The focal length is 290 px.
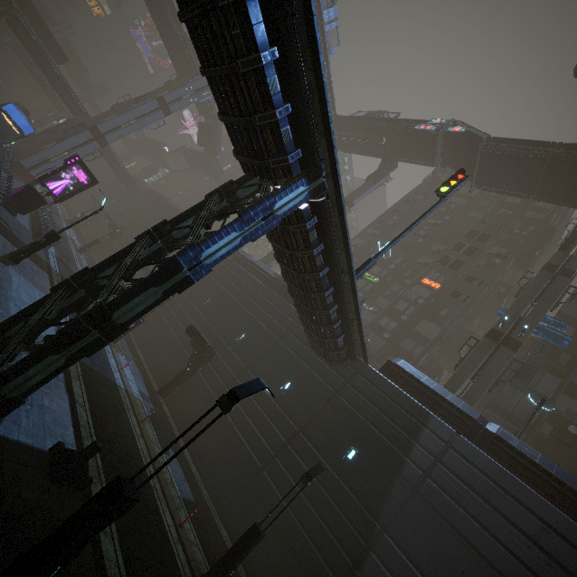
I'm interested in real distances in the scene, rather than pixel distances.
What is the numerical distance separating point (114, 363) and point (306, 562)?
1463cm

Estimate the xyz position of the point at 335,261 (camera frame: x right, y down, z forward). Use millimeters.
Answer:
(2097, -1210, 13055)

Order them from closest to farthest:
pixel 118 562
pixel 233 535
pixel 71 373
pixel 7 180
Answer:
pixel 118 562, pixel 71 373, pixel 233 535, pixel 7 180

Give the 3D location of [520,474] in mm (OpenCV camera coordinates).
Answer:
(11055, 8853, 13805)

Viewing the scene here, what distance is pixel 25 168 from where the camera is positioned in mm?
32172

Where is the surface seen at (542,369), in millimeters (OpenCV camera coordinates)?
(21606, 6883, 24666)

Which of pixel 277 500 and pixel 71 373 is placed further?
pixel 277 500

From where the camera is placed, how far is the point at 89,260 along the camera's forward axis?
34929 mm

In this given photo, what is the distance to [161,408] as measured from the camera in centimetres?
1949

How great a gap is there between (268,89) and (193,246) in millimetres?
4955

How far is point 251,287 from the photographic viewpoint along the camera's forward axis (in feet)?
89.1

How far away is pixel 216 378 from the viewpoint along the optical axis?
2117cm

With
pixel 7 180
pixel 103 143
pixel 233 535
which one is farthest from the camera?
pixel 103 143

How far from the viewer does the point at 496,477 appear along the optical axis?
13.4 metres

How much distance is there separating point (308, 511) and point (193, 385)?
11.3 metres

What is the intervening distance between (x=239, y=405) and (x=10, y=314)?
12.9 metres

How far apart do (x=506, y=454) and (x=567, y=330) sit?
19.3m

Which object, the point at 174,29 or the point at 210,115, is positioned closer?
the point at 174,29

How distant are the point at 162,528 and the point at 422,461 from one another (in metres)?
12.0

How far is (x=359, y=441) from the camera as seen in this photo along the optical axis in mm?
16068

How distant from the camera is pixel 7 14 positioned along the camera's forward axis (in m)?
39.5

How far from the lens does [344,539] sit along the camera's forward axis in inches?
524

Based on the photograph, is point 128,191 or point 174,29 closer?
point 174,29
